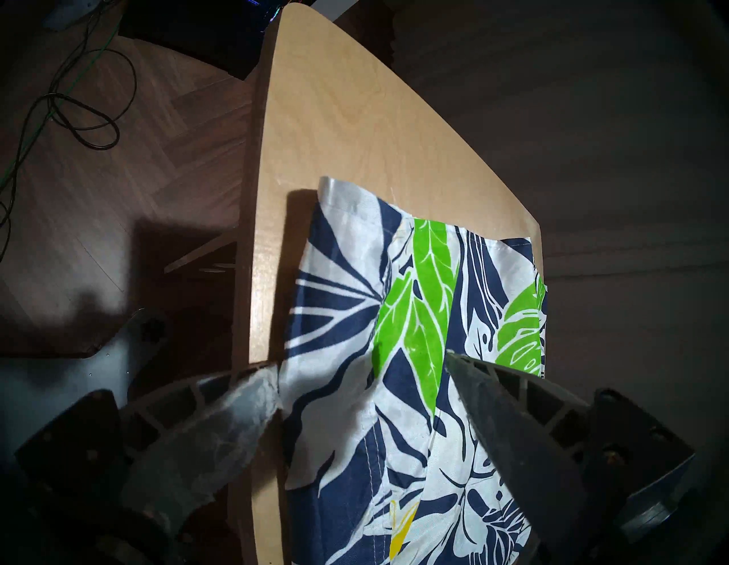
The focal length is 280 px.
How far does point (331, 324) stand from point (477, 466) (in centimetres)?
21.3

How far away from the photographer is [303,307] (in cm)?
11.1

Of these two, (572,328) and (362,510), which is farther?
(572,328)

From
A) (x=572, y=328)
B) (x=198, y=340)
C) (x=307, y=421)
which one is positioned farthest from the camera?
(x=572, y=328)

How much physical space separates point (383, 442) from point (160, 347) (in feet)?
2.364

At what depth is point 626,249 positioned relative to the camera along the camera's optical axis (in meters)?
0.762

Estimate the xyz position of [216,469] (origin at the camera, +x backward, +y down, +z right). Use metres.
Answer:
(-0.070, 0.053, -0.040)

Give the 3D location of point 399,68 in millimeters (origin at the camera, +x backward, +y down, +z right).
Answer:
(-1451, -1209, 234)

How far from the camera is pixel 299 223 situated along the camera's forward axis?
12.6 cm

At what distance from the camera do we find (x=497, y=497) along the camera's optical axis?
0.218 metres

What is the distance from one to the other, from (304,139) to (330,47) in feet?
0.232

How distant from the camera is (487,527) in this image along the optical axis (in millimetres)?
209

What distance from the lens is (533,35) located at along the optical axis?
93.5 cm

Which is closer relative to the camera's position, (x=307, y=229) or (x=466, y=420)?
(x=307, y=229)

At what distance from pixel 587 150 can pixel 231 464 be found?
1.250m

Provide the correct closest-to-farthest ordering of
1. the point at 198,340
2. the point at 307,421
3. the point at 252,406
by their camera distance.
1. the point at 252,406
2. the point at 307,421
3. the point at 198,340

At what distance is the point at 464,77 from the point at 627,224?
952 mm

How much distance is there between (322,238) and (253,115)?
0.230ft

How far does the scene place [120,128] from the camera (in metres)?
0.603

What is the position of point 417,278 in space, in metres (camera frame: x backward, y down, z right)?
(-0.179, -0.001, 0.038)

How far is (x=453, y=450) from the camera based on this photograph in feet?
0.656

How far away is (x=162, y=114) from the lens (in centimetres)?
68.6

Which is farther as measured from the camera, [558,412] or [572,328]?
[572,328]
